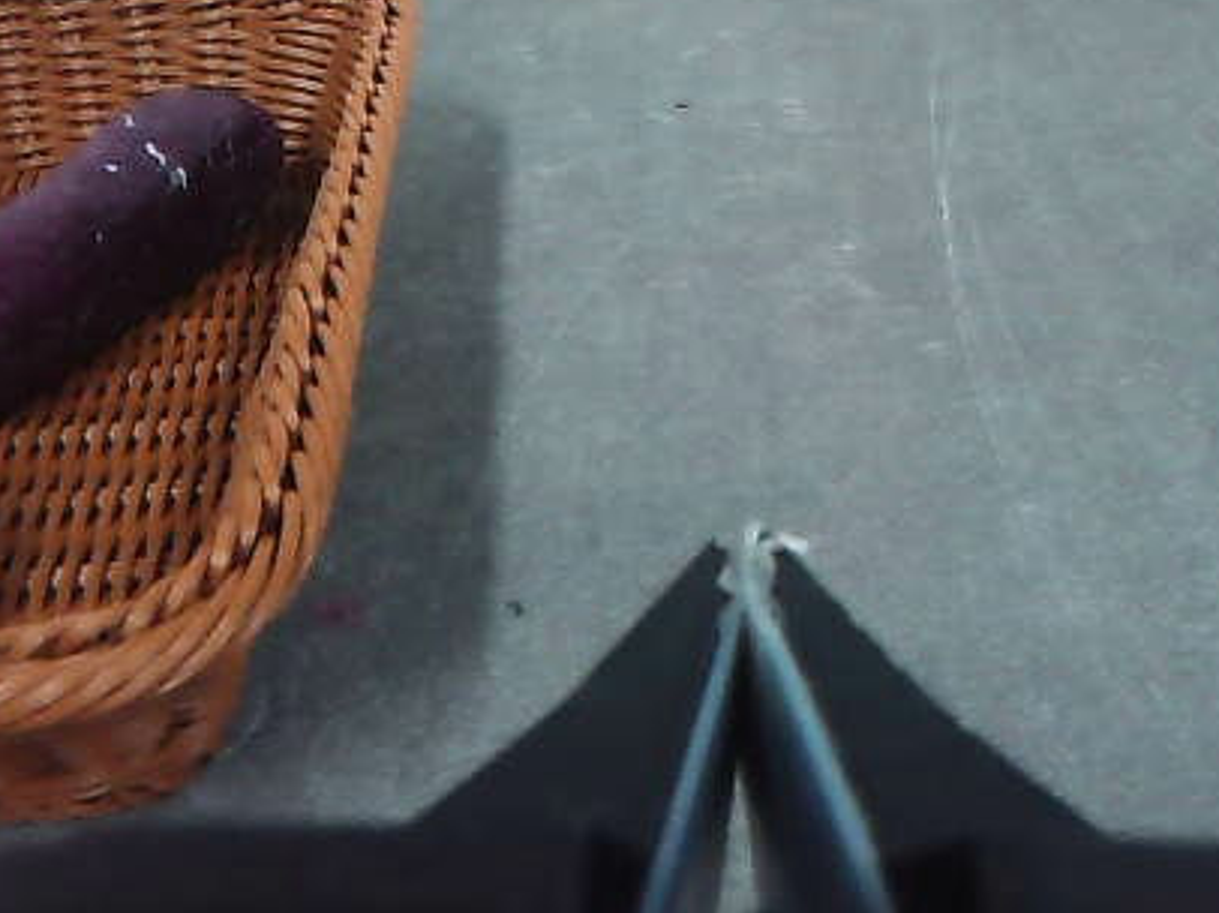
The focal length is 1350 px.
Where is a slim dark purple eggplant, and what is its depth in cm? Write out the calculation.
Pixel: (172, 181)
Opposite edges: (7, 205), (107, 341)
Size in the image = √((107 - 7)² + (341 - 205)²) = 169 px
Real size ≈ 3.8 cm
Depth = focal length × real size / size in the image = 1350 × 3.8 / 169 = 30.4 cm
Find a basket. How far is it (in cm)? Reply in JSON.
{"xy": [118, 533], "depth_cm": 28.4}
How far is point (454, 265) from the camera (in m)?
0.400
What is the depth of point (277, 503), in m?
0.218
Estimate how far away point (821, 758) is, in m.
0.087
